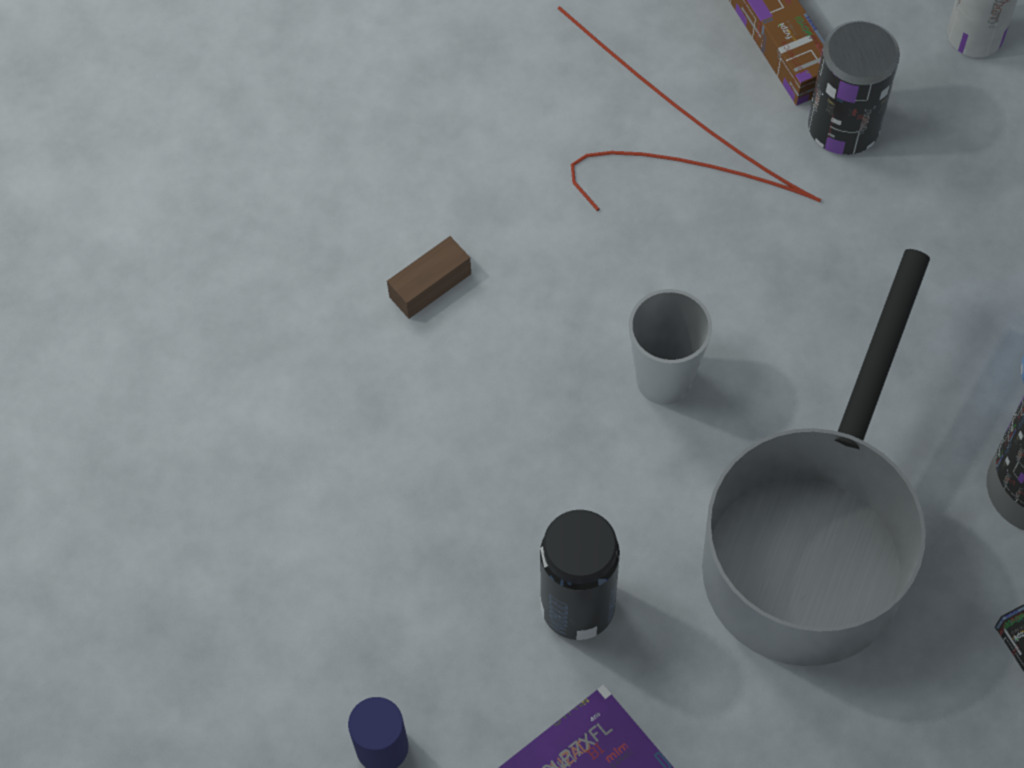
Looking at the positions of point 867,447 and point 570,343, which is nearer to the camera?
point 867,447

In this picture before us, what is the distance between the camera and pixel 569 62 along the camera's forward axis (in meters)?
1.884

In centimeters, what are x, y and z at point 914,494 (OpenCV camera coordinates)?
(31.6, 8.7, 158.9)

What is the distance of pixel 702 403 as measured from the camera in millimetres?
1731

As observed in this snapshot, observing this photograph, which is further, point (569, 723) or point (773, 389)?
point (773, 389)

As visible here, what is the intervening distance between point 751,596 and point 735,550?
4.2 cm

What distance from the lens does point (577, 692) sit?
5.325 ft

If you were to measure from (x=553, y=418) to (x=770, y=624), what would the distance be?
0.282 m

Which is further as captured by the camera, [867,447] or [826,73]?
[826,73]

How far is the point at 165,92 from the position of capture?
187.7cm

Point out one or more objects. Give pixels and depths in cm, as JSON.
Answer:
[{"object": "pot", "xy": [819, 522], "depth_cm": 167.8}, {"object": "cup", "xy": [668, 337], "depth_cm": 172.1}]

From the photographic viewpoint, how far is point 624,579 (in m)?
1.664

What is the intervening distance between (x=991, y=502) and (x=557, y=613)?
1.263 feet

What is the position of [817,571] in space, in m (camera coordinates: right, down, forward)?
(0.251, 0.154, 1.659)

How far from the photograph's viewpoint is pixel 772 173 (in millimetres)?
1824

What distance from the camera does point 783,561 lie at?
1.664 meters

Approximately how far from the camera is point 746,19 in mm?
1887

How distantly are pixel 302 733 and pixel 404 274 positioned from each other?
40.7 cm
